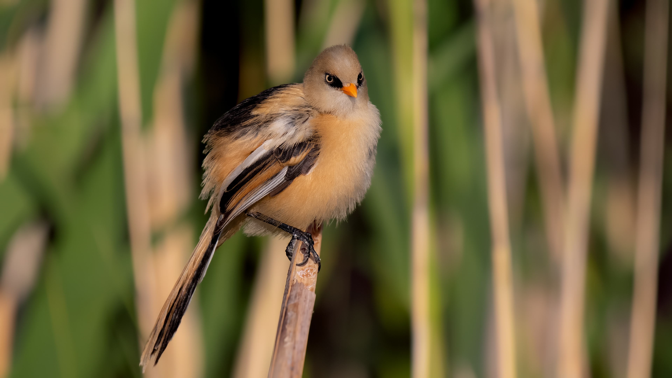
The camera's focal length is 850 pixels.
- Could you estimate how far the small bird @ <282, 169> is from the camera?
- It's roughly 11.4 inches from the lens.
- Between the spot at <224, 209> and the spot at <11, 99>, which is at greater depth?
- The spot at <11, 99> lies farther out.
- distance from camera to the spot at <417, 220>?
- The spot at <417, 220> sits about 12.2 inches away.
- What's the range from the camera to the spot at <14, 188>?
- Looks like 12.2 inches.
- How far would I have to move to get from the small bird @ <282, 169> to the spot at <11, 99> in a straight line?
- ~4.8 inches
